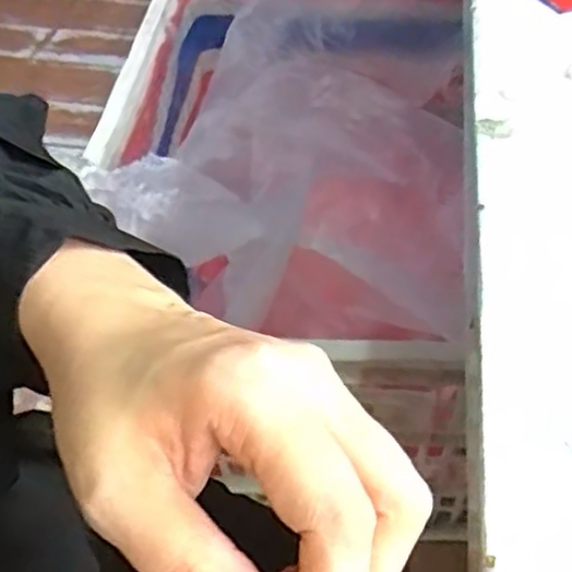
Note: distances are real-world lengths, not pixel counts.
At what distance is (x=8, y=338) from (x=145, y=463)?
129mm

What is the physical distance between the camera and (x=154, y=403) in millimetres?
192

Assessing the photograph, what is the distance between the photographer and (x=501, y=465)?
0.212 metres

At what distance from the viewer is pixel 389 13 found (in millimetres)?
1223

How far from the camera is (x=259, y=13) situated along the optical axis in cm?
107.4

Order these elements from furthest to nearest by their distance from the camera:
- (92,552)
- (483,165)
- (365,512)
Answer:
1. (92,552)
2. (483,165)
3. (365,512)

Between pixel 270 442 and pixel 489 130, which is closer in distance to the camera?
pixel 270 442

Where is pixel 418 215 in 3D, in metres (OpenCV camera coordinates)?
(0.146, -0.078, 0.778)

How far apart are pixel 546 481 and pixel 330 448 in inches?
2.89

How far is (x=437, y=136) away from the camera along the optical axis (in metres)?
0.722

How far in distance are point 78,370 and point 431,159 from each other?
58.3cm

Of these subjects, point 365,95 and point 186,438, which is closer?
point 186,438

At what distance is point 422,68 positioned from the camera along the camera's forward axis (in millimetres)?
1255

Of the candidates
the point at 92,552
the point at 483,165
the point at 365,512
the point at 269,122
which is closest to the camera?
the point at 365,512

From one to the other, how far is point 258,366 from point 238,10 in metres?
1.198

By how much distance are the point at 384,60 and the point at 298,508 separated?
3.929ft

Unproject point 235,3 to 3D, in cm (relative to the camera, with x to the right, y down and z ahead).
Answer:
(-8.8, -49.8, 125.6)

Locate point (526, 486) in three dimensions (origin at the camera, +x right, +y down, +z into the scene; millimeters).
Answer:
(70, 58, 208)

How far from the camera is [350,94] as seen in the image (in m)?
0.731

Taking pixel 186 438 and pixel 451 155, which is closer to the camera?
pixel 186 438

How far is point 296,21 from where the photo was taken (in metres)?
1.134

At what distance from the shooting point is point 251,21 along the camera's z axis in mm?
1051

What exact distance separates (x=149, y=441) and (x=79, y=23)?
2.099 m
